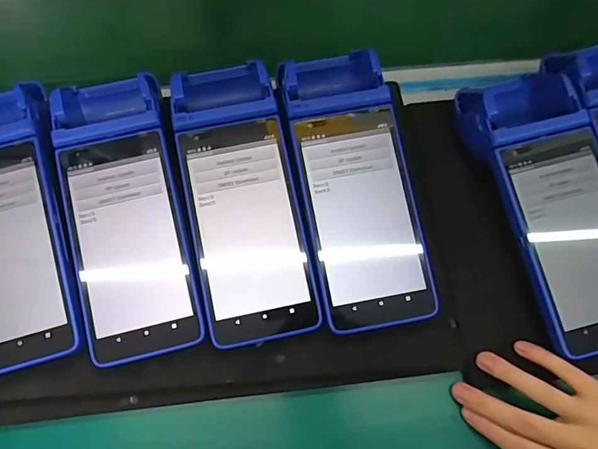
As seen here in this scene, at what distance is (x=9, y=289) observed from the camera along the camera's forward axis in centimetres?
29.5

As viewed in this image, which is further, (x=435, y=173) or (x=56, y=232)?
(x=435, y=173)

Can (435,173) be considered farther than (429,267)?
Yes

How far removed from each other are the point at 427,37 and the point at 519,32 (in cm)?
35.2

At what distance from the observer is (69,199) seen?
309mm

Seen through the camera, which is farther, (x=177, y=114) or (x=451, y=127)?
(x=451, y=127)

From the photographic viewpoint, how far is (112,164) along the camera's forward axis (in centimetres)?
31.7

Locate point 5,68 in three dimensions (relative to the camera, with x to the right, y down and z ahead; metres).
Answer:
(-0.590, -0.313, 0.853)

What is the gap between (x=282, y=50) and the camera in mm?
935

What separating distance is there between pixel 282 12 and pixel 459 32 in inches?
21.85

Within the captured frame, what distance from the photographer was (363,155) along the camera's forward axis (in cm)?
32.5

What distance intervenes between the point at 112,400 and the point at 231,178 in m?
0.185

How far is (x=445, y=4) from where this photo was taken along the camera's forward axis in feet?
3.965

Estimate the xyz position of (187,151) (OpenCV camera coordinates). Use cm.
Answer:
(-8.4, -5.5, 32.0)

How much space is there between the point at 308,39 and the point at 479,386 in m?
0.796

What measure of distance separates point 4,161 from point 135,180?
10.0 cm

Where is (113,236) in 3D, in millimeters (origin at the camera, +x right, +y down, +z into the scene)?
(-135, 9, 306)

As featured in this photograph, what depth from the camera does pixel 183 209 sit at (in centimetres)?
31.1

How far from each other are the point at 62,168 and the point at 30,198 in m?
0.032

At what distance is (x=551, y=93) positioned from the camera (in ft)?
1.178

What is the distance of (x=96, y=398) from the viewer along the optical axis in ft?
0.998
